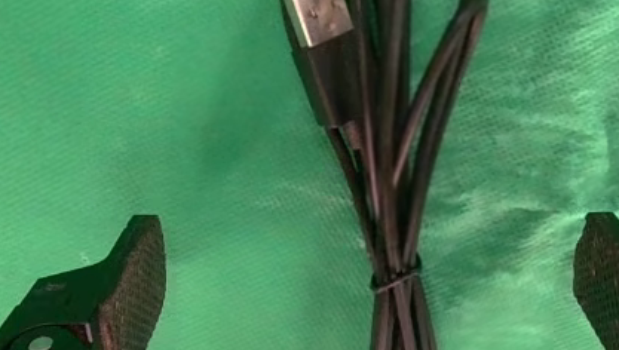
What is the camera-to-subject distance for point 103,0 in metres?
0.16

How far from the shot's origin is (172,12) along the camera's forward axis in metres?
0.17

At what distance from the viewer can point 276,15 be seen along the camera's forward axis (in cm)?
16.4

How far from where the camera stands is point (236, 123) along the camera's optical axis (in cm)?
17.2

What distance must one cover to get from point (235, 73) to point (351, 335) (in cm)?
8.1

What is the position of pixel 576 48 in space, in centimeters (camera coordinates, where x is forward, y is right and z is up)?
(16.3, 6.8, 3.2)

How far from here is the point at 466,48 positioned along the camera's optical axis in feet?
0.53

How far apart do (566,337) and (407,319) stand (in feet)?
0.16

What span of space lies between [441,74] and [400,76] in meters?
0.01

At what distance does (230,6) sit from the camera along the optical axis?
16.4 cm

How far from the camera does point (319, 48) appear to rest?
0.16 m

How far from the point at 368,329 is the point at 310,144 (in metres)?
0.06

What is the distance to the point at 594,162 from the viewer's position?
6.70 inches

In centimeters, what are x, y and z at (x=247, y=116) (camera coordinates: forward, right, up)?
(17.1, -1.6, 1.5)

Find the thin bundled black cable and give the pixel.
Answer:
(389, 181)
